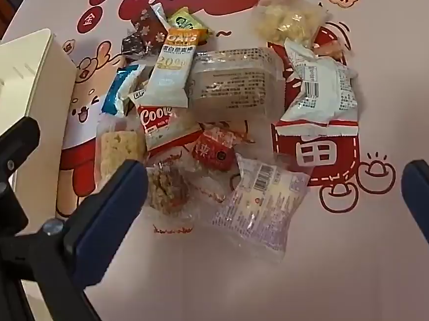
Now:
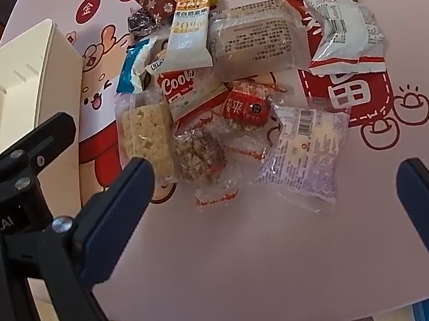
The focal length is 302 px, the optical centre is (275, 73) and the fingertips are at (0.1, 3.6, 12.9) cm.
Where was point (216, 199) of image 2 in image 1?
[173, 230]
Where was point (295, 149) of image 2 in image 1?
[248, 202]
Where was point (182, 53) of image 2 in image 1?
[161, 90]
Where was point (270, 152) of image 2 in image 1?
[227, 199]
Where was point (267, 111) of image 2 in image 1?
[231, 159]
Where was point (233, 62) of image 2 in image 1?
[208, 106]
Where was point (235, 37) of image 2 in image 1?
[213, 83]
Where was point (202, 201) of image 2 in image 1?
[160, 229]
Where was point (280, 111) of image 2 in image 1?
[242, 162]
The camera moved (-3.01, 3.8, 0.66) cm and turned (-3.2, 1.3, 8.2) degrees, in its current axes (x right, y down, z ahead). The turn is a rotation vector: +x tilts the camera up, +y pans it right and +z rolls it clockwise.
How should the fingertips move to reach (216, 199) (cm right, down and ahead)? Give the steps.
In image 1: (173, 230)
Lens distortion: too large to triangulate
Depth ≈ 25.6 cm
Right of the camera ≈ -5.4 cm
Down from the camera ≈ 11.5 cm
Offset = (right, down, depth) − fingertips = (-5.4, 11.5, 25.6) − (0.1, 3.6, 12.9) = (-5.5, 7.9, 12.7) cm
Between the fingers? no
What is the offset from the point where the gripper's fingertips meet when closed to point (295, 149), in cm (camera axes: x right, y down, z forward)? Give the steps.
In image 1: (248, 202)
Lens distortion: too large to triangulate
Depth ≈ 24.4 cm
Right of the camera ≈ 1.6 cm
Down from the camera ≈ 6.3 cm
Offset = (right, down, depth) − fingertips = (1.6, 6.3, 24.4) − (0.1, 3.6, 12.9) = (1.5, 2.7, 11.5) cm
Between the fingers? no
